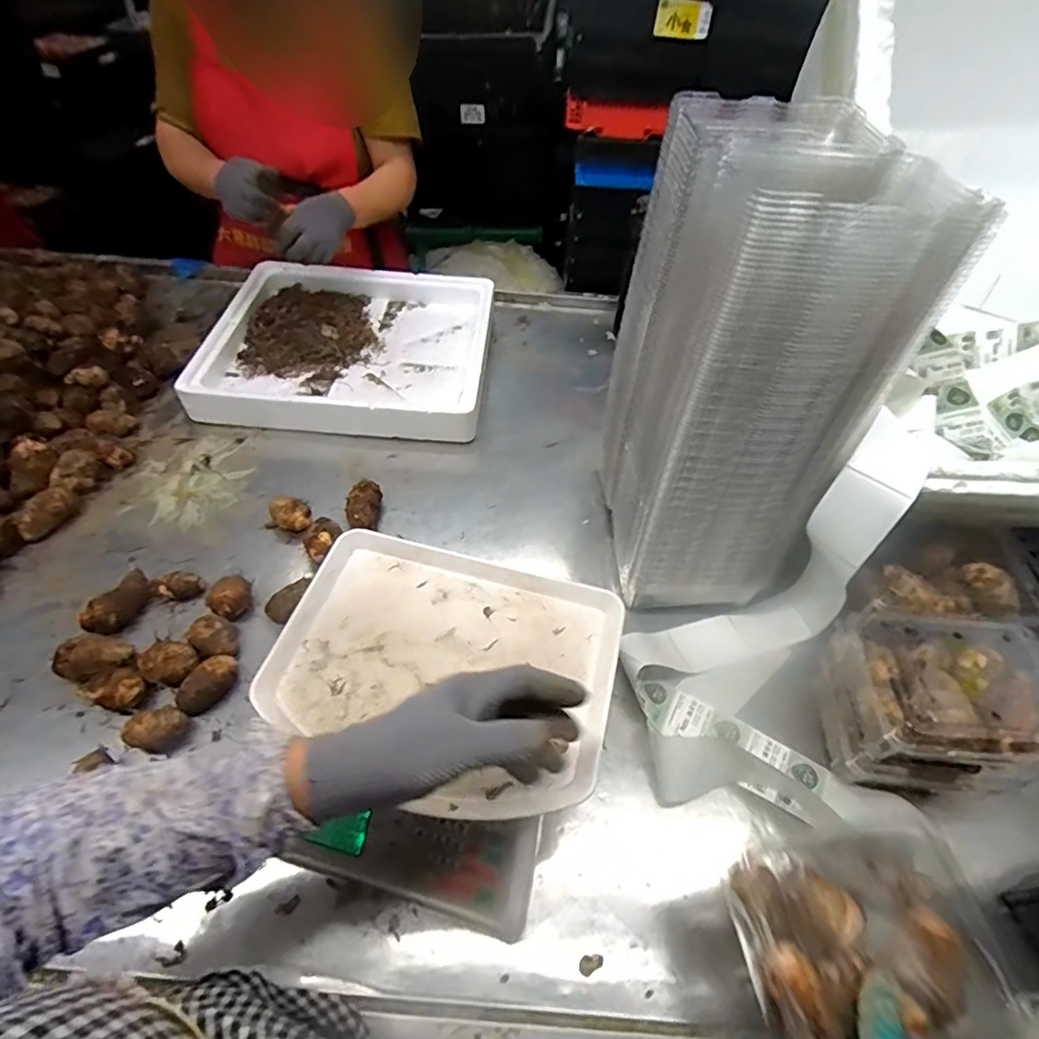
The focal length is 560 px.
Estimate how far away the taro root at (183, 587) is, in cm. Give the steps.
Opposite edges: (154, 586), (206, 586)
Real span: about 5.9 cm
Apparent span = 206 - 154 = 52 px
Depth = focal length * real span / apparent span = 560 * 5.9 / 52 = 63.5 cm
